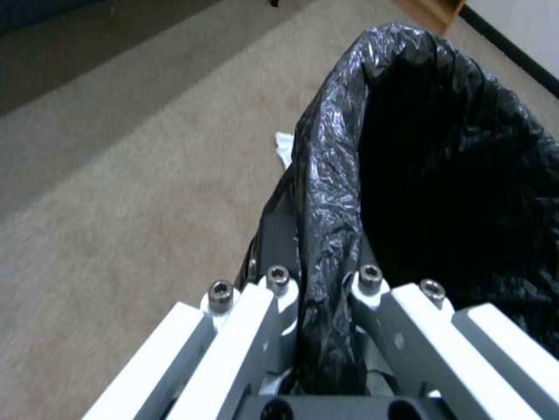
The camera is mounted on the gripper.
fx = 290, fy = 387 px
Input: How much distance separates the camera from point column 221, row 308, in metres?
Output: Estimated at 0.086 metres.
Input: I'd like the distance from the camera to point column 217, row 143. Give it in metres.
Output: 0.613 metres.
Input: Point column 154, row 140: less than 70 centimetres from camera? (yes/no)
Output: Yes.
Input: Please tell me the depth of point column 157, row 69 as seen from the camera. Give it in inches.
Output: Roughly 25.5 inches.
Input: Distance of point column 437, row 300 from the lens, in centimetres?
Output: The depth is 8.3 centimetres.
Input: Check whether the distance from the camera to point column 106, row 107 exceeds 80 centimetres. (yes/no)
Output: No.
